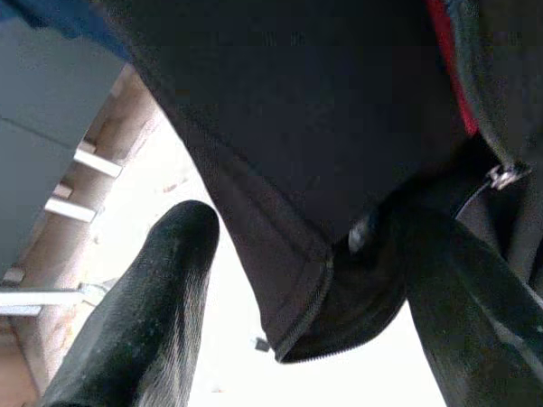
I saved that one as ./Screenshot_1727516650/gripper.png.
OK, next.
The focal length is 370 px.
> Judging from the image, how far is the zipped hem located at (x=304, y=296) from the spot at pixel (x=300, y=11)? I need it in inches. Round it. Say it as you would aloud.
Three inches
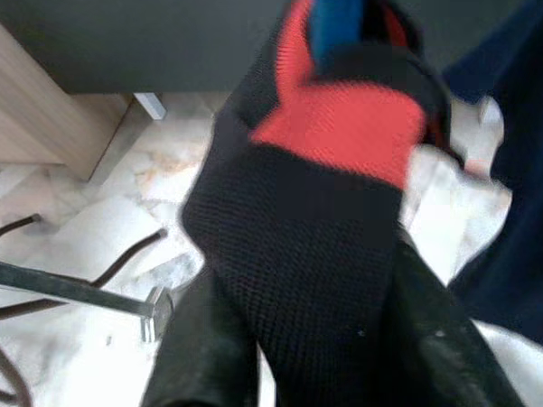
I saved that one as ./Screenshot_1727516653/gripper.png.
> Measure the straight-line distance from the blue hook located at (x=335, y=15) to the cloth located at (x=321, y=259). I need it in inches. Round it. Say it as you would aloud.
Two inches
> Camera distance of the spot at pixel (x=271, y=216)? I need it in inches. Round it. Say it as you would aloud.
Two inches
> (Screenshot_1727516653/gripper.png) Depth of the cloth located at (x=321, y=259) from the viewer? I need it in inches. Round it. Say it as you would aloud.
Two inches
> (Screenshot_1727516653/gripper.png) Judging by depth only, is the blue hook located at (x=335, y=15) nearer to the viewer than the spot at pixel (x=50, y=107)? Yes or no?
Yes
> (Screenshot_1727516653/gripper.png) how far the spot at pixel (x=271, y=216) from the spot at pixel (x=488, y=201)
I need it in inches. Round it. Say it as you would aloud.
Thirty-six inches
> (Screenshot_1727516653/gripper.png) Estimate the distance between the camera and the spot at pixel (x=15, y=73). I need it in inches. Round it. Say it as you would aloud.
Thirty-six inches
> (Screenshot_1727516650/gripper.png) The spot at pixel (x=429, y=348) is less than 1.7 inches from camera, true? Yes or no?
No
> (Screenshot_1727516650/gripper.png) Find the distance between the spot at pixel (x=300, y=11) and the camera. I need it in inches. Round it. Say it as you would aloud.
Three inches
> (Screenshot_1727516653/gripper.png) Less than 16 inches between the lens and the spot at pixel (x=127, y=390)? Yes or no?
No
